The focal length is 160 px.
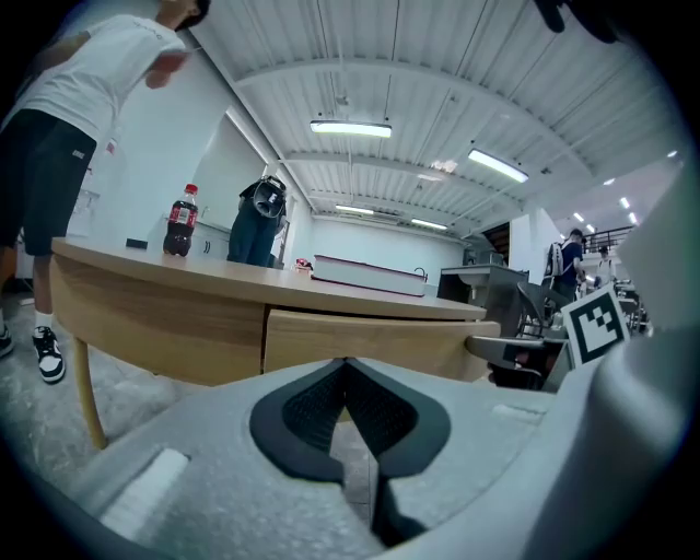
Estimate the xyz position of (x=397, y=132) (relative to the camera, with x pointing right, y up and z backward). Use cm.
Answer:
(82.2, 238.7, -213.5)

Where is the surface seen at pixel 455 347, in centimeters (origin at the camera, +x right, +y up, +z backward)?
(14.7, -9.5, -19.2)

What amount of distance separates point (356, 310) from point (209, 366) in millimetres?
172

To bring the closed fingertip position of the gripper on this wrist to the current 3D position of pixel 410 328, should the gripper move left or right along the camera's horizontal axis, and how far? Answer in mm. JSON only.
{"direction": "right", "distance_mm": 57}

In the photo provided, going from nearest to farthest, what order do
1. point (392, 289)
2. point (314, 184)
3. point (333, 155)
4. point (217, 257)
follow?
point (392, 289) → point (217, 257) → point (333, 155) → point (314, 184)

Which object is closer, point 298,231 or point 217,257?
point 217,257

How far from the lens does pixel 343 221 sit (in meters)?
5.336

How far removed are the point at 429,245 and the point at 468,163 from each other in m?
3.041

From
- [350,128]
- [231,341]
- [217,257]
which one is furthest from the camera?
[350,128]

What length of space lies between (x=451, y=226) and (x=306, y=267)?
4672 mm

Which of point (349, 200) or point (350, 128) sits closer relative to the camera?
point (350, 128)

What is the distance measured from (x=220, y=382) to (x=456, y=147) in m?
3.602

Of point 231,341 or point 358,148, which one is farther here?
point 358,148

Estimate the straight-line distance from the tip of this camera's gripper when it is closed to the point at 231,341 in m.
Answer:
0.132

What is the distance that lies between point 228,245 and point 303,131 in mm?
2468

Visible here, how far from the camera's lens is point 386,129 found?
1.779 meters

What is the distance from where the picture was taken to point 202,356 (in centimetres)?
13.2

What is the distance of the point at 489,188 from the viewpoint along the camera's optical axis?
8.787ft

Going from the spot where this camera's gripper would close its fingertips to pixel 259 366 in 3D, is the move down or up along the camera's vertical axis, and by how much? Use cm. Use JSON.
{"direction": "down", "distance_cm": 4.4}

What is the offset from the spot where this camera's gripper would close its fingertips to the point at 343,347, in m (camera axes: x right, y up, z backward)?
(-0.011, -0.009, -0.031)

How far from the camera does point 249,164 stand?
2425 millimetres

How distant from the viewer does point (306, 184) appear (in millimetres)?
4414

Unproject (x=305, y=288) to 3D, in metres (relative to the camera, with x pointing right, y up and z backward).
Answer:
(-0.040, -0.010, -0.154)

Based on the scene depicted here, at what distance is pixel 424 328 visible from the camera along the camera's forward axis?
0.166 meters

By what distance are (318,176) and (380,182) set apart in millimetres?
1618

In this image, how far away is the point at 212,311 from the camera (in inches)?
5.20

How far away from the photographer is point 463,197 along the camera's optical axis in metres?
3.422
